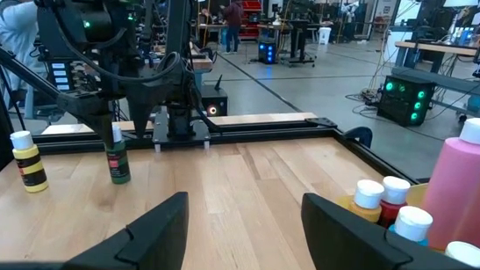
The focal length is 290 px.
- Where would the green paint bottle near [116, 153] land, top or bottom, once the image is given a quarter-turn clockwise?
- top
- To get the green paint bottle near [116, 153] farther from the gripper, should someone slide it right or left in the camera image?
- left
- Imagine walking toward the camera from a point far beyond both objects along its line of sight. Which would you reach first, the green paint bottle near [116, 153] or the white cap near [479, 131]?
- the green paint bottle
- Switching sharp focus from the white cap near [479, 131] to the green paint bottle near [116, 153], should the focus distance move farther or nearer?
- farther
